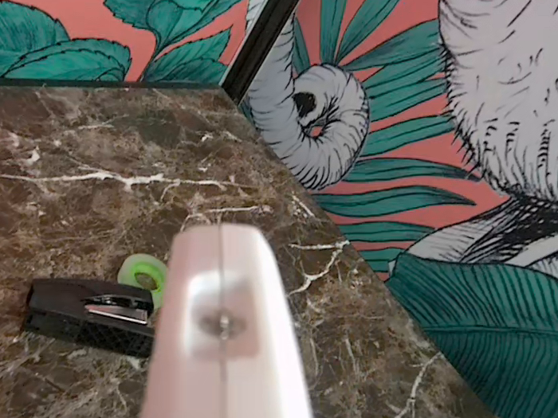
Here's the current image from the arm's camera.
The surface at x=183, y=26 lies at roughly 29in from the camera.
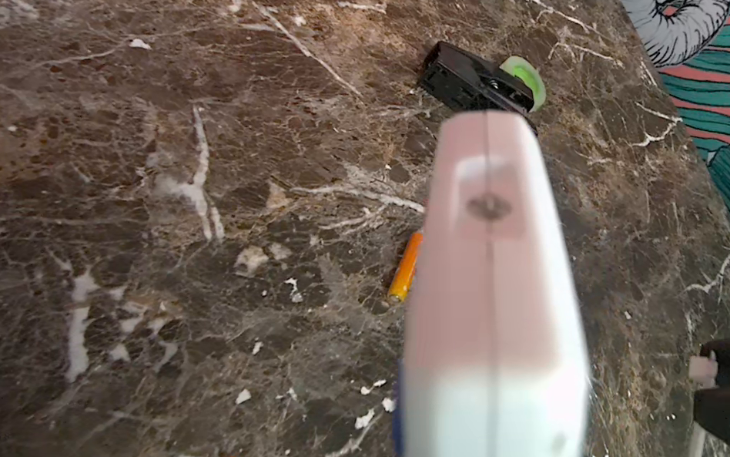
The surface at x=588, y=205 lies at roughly 18in from the camera.
